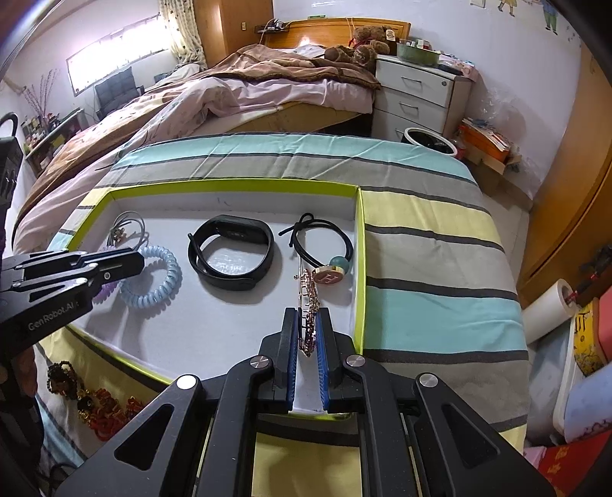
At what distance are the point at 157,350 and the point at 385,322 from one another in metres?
0.151

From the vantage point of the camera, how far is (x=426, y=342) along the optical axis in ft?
0.410

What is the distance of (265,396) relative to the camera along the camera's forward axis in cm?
6.4

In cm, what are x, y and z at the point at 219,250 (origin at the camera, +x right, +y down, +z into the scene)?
(-6.6, -0.5, 17.5)

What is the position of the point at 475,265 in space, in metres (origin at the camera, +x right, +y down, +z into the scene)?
(0.140, 0.007, 0.155)

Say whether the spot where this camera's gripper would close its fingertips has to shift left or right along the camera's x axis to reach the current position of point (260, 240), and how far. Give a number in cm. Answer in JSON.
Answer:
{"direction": "left", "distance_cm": 3.3}

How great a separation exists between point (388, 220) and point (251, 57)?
1963 millimetres

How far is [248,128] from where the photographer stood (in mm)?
721

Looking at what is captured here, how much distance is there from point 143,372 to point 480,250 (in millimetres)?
256

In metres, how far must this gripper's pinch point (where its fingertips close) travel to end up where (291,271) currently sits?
0.043

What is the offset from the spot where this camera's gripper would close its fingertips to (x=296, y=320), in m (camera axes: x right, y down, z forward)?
(-0.005, -0.007, -0.023)

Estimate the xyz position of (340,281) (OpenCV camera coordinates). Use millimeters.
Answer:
(24, 16, 155)

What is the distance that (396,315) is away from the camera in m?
0.139

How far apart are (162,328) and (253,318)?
0.221ft

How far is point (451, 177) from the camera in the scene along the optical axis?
0.744 feet

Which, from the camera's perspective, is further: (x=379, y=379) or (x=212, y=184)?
(x=212, y=184)

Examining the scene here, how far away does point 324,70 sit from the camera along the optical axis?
820 millimetres

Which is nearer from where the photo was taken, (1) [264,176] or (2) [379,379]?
(2) [379,379]

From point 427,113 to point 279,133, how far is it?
931mm

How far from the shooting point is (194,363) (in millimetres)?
123

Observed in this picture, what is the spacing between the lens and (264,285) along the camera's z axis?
0.155m

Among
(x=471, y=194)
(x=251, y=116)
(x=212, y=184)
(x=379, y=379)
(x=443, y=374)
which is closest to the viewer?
(x=379, y=379)

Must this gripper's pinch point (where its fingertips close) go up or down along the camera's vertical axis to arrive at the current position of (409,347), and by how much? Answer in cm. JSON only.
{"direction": "down", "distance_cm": 1.8}

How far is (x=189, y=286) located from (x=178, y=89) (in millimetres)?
1604

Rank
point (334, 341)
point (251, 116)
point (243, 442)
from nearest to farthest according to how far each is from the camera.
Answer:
1. point (243, 442)
2. point (334, 341)
3. point (251, 116)

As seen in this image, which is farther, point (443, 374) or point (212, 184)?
point (212, 184)

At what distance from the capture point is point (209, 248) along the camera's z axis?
177 mm
